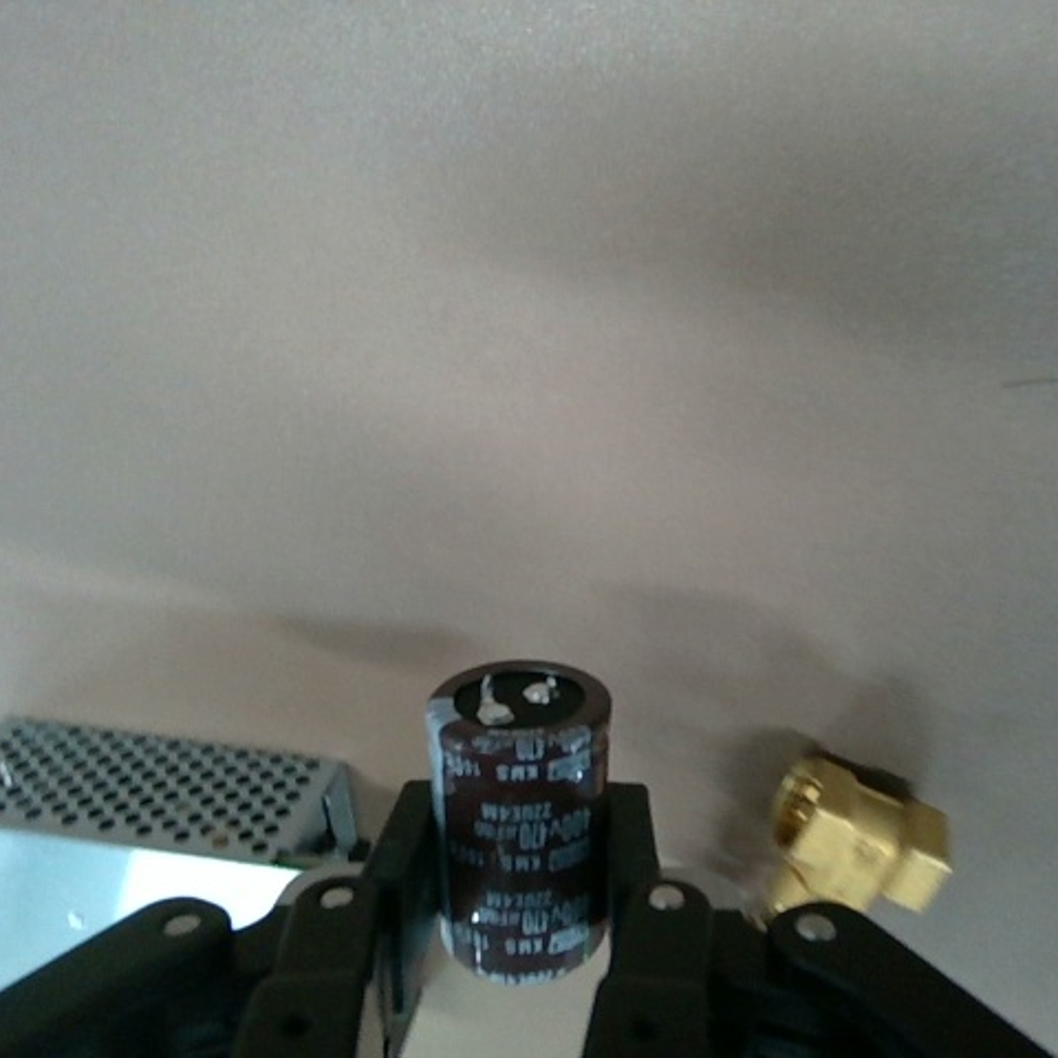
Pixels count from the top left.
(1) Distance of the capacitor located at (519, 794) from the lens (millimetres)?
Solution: 132 millimetres.
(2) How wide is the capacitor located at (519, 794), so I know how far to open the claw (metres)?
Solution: 0.028 metres.
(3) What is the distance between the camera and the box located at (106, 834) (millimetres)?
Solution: 213 millimetres.
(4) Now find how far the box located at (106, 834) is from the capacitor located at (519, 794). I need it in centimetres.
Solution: 14.0 centimetres.
